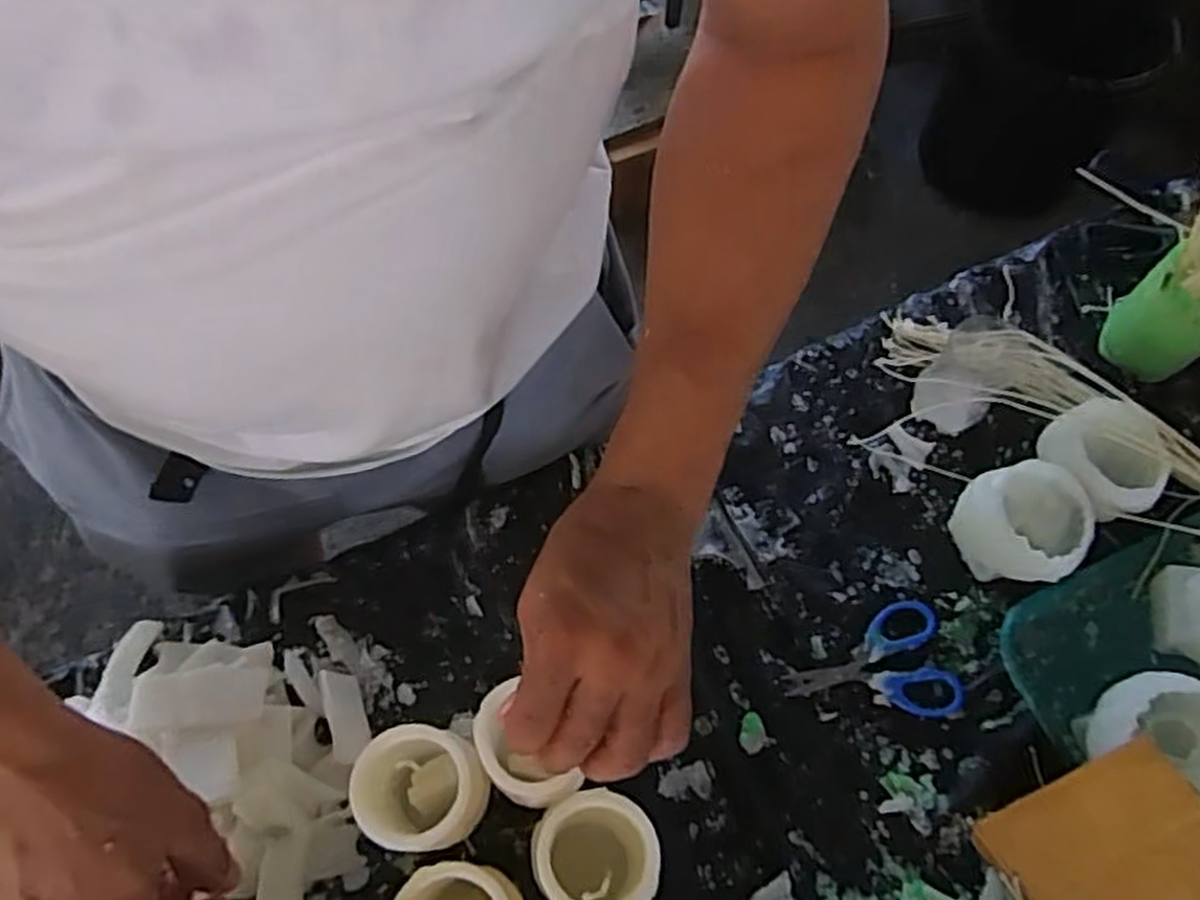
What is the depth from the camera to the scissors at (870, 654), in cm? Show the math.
Opposite edges: (783, 676), (963, 707)
Actual size across the line of sight ≈ 12.3 cm
Apparent size = √((963 − 783)² + (707 − 676)²) = 183 px
Focal length ≈ 830 px
Distance = focal length × actual size ÷ apparent size = 830 × 12.3 ÷ 183 = 55.8 cm
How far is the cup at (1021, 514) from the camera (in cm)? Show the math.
Opposite edges: (948, 521), (1095, 521)
Actual size across the line of sight ≈ 10.1 cm
Apparent size = 1095 − 948 = 147 px
Distance = focal length × actual size ÷ apparent size = 830 × 10.1 ÷ 147 = 57.0 cm
